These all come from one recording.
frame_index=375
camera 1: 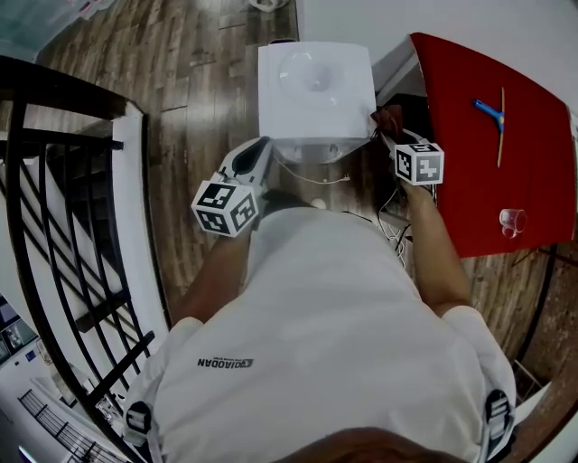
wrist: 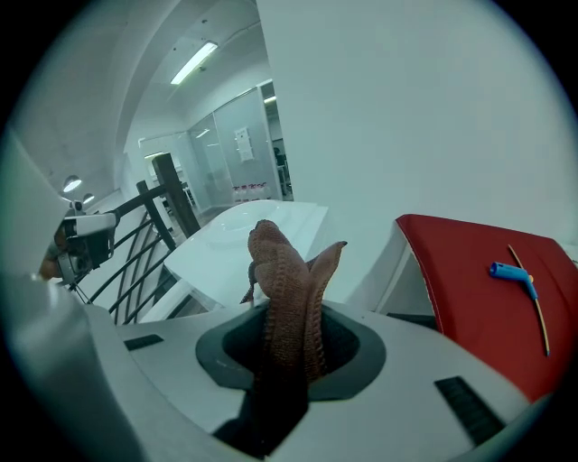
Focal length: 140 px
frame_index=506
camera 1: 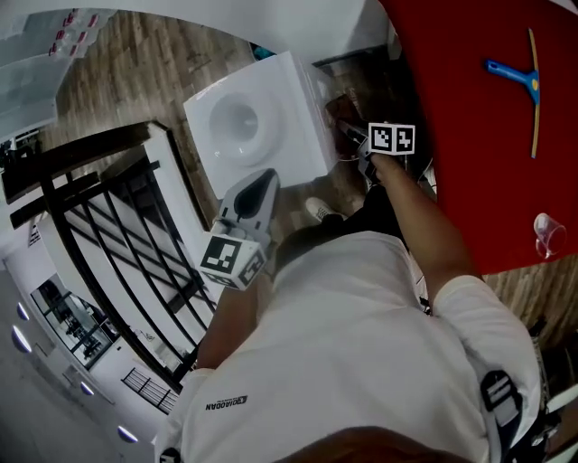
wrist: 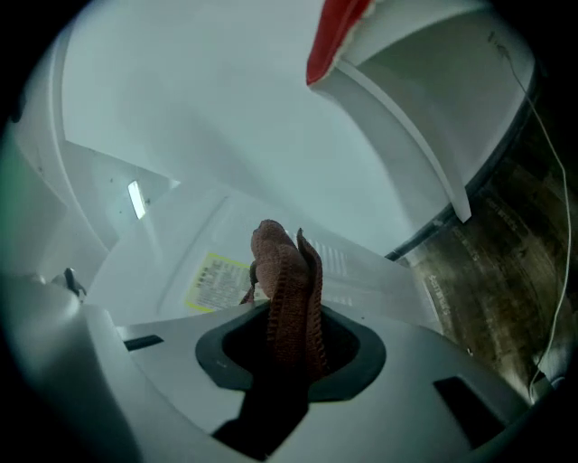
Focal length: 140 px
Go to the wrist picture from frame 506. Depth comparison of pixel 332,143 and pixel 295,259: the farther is pixel 332,143.
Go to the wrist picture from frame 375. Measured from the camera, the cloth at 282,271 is 3.5 in away.
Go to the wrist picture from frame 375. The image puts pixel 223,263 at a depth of 6.5 in.
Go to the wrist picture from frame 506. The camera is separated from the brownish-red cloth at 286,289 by 3.3 in.
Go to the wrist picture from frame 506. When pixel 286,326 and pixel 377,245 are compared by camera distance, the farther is pixel 377,245.
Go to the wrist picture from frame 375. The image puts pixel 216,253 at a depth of 7.2 in.
